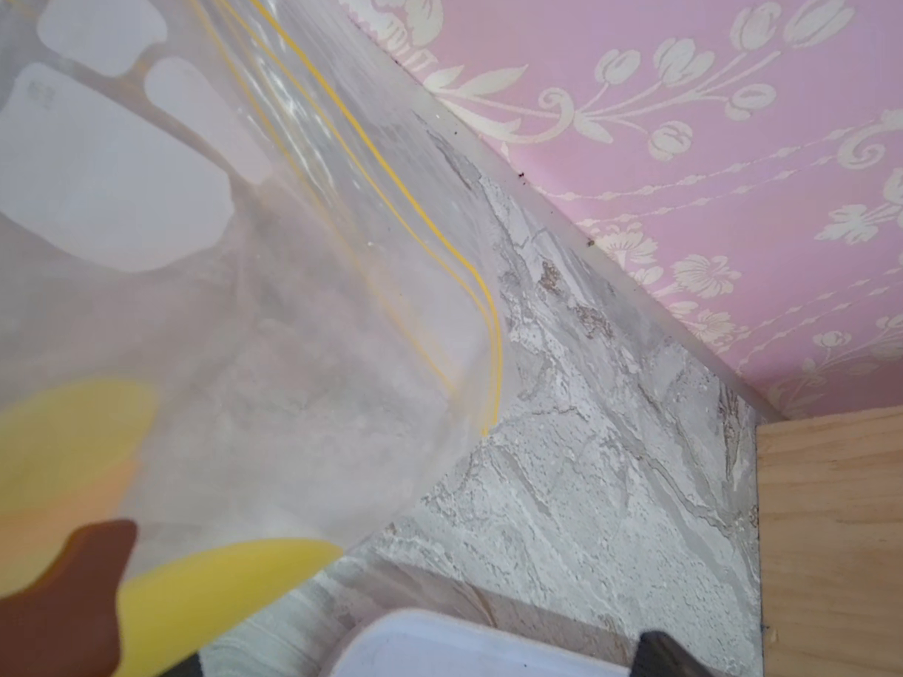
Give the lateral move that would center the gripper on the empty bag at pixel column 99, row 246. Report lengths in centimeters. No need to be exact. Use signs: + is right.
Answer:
-10
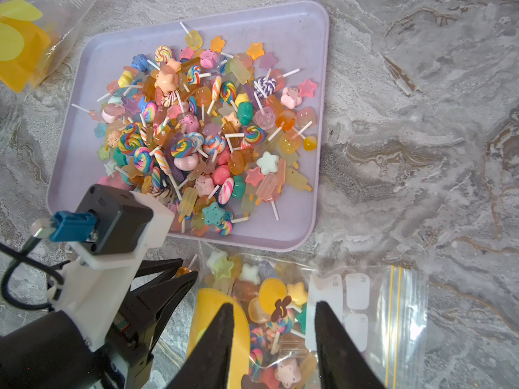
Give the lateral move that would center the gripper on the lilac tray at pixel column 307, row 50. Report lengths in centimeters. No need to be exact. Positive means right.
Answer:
4
